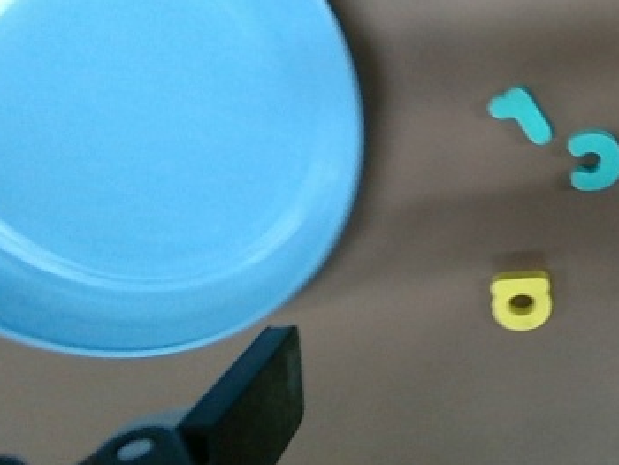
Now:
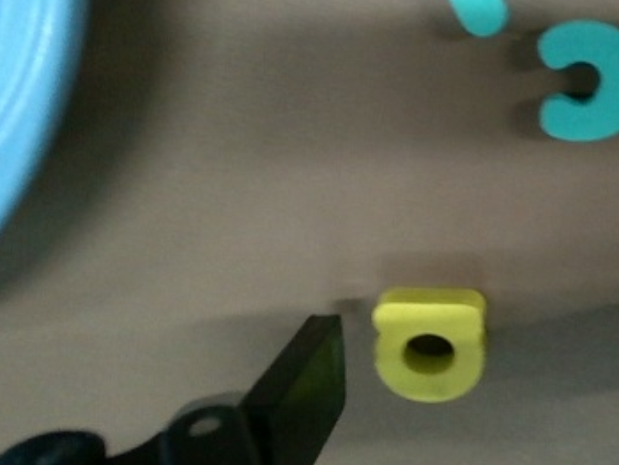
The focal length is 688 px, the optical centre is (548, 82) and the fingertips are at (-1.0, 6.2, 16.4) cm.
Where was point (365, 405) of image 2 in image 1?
[486, 337]
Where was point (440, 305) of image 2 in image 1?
[526, 279]
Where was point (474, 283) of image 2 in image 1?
[543, 266]
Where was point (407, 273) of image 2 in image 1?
[507, 262]
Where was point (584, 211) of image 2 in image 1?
[597, 224]
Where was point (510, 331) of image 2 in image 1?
[563, 289]
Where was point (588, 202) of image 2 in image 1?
[599, 219]
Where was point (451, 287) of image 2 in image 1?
[531, 269]
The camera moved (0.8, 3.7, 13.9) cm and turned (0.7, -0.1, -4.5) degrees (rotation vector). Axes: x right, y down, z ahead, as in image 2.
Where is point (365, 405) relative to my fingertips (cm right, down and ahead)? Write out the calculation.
Same point in image 1: (486, 337)
Lens distortion: small
Without the rotation = (486, 337) rotated by (-0.7, 0.1, 4.5) degrees = (467, 341)
Parallax in x = 467 - 365 = 102 px
Pixels from centre = 467 - 548 = -81 px
Depth = (focal length * move right - pixels from centre * move ahead) / parallax = (688 * 0.8 - (-81) * 13.9) / 102 = (550.4 - (-1125.9)) / 102 = 1676.3 / 102 = 16.4 cm
Right of the camera = (x - centre x) * depth / focal length = (365 - 548) * 16.4 / 688 = -4.4 cm
Down from the camera = (y - centre y) * depth / focal length = (405 - 82) * 16.4 / 688 = 7.7 cm
From the fingertips = (right, down, depth) - fingertips = (-4.4, 7.7, 16.4) - (-1.0, 6.2, 16.4) = (-3.4, 1.5, 0.0) cm
Would closing now pinch that exact spot? maybe
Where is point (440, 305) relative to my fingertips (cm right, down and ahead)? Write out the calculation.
Same point in image 1: (526, 279)
Lens distortion: small
Without the rotation = (526, 279) rotated by (-0.7, 0.1, 4.5) degrees = (511, 286)
Parallax in x = 511 - 440 = 71 px
Pixels from centre = 511 - 548 = -37 px
Depth = (focal length * move right - pixels from centre * move ahead) / parallax = (688 * 0.8 - (-37) * 13.9) / 71 = (550.4 - (-514.3)) / 71 = 1064.7 / 71 = 15.0 cm
Right of the camera = (x - centre x) * depth / focal length = (440 - 548) * 15.0 / 688 = -2.4 cm
Down from the camera = (y - centre y) * depth / focal length = (305 - 82) * 15.0 / 688 = 4.9 cm
From the fingertips = (right, down, depth) - fingertips = (-2.4, 4.9, 15.0) - (-1.0, 6.2, 16.4) = (-1.4, -1.3, -1.4) cm
Would closing now pinch that exact spot? maybe
